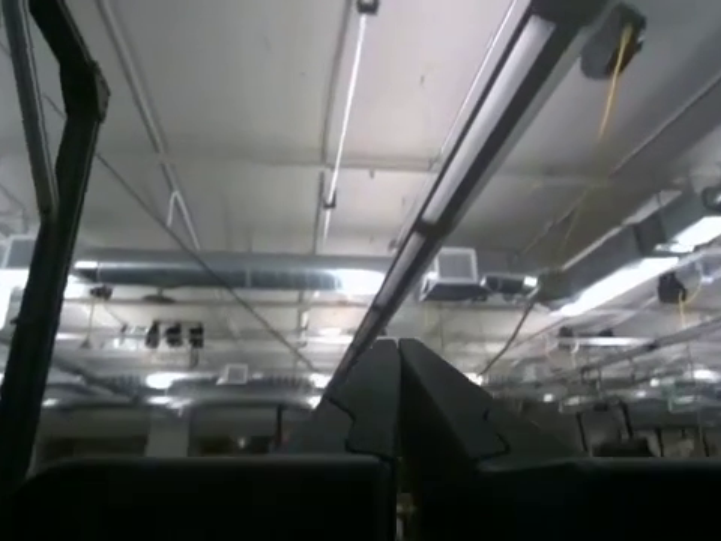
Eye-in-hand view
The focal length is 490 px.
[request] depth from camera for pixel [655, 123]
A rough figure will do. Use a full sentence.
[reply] From where the picture was taken, pixel [655, 123] is about 291 centimeters away.
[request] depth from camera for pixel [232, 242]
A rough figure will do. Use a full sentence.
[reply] From where the picture was taken, pixel [232, 242] is about 389 centimeters away.
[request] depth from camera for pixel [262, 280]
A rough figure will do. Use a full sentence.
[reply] From where the picture was taken, pixel [262, 280] is about 385 centimeters away.
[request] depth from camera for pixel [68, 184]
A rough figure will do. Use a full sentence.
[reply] From where the picture was taken, pixel [68, 184] is about 63 centimeters away.
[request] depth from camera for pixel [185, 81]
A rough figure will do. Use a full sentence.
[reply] From where the picture was taken, pixel [185, 81] is about 245 centimeters away.
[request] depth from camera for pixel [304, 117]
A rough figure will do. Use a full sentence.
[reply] From where the picture was taken, pixel [304, 117] is about 273 centimeters away.
